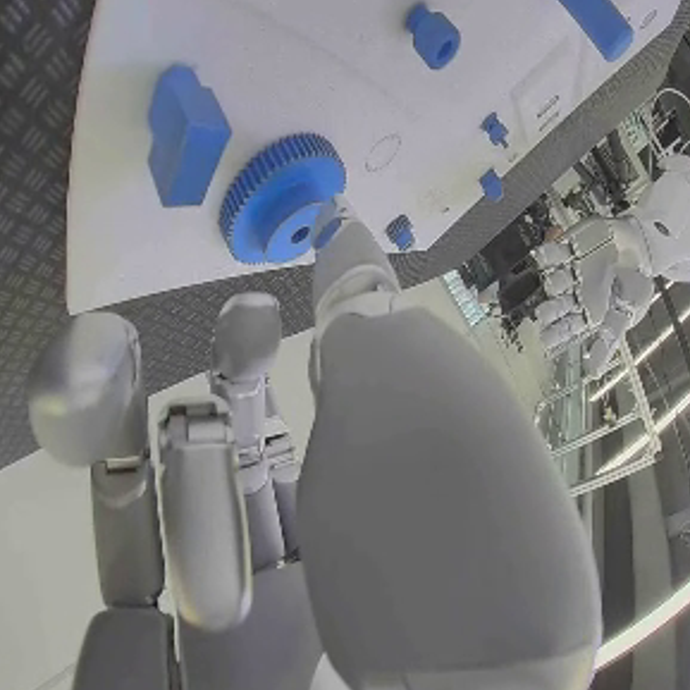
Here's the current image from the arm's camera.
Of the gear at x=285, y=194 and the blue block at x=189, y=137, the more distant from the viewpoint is the gear.
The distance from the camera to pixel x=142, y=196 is 9.6 cm.
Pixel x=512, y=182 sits 39.0 cm from the camera.
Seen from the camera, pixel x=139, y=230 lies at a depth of 10.7 cm.
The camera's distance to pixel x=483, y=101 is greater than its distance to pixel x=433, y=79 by 4.2 cm.
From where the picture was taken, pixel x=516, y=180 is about 39.1 cm away.
